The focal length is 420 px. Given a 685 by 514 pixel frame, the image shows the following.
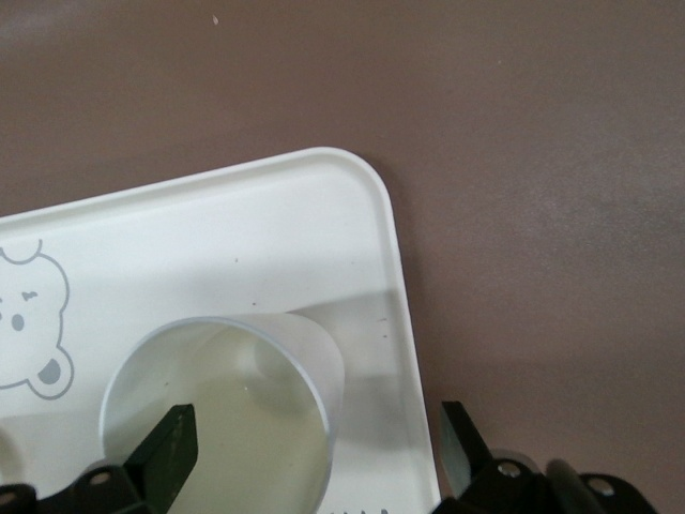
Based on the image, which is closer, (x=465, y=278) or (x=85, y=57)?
(x=465, y=278)

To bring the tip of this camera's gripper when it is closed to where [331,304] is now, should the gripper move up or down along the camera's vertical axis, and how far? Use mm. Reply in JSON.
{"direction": "up", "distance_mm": 37}

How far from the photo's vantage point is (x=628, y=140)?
183 mm

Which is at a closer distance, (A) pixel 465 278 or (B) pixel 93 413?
(A) pixel 465 278

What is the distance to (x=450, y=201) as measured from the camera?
0.20 m

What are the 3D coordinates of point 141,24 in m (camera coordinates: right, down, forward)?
(-0.111, -0.128, 0.223)

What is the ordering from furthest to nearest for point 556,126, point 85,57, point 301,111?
1. point 85,57
2. point 301,111
3. point 556,126

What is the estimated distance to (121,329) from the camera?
0.23 meters

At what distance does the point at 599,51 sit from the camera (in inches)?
7.29

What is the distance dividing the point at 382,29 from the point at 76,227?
195 millimetres

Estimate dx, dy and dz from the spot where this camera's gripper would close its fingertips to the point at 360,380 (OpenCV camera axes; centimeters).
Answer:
(1.8, 0.0, 3.7)

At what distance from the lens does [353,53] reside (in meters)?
0.20

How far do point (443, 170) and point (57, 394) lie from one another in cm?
24.4

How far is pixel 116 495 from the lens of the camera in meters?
0.10

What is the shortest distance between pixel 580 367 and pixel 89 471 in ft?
0.63

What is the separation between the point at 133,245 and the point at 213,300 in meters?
0.06

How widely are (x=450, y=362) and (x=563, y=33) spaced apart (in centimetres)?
16.1

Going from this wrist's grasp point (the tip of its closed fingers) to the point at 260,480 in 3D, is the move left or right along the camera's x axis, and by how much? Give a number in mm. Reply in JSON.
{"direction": "left", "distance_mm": 22}

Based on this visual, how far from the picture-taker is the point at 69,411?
0.758 feet

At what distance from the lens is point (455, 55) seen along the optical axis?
19.6cm

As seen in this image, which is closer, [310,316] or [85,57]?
[310,316]

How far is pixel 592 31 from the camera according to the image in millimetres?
186

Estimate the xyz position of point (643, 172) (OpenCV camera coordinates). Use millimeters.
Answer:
(133, -38, 182)

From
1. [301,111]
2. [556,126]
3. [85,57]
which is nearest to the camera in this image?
[556,126]

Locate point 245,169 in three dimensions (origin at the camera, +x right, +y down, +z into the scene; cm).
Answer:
(-4.9, -4.4, 20.5)

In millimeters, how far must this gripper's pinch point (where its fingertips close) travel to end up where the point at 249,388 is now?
57

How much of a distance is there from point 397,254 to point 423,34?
10.7 cm
